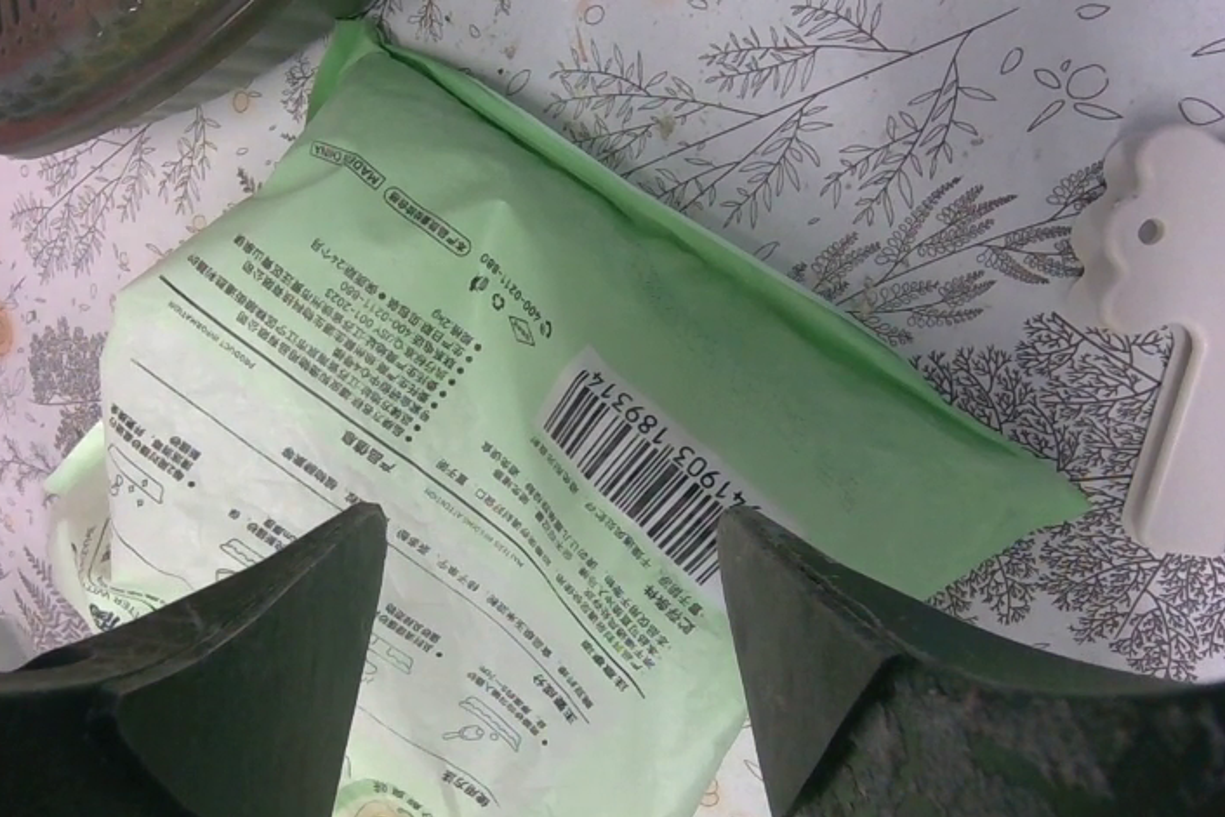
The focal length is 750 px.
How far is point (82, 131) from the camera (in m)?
0.254
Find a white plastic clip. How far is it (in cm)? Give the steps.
Location: (1178, 239)
Edge pixels: (1177, 126), (1177, 551)
Size in pixels = 551 − 126 = 425 px
Actual size ≈ 9.9 cm
Distance from the camera = focal length × actual size / size in pixels = 750 × 9.9 / 425 = 17.5 cm
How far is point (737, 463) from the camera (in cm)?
18.9
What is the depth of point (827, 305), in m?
0.197
